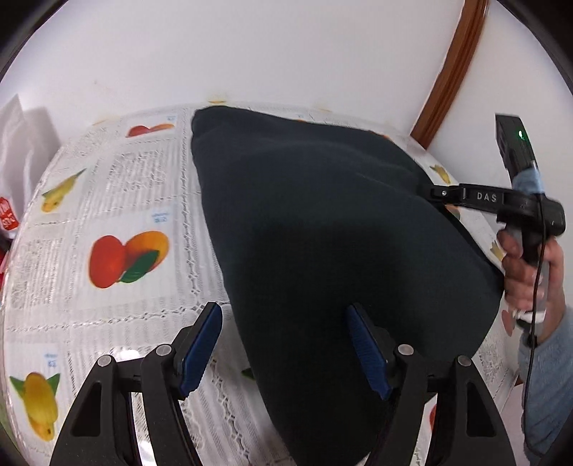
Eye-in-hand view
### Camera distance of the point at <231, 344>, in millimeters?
133

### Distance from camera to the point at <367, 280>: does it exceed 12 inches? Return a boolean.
False

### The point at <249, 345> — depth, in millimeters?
110

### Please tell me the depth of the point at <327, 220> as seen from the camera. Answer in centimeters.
14.0

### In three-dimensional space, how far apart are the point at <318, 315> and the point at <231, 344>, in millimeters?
62

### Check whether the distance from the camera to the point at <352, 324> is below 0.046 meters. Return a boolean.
False

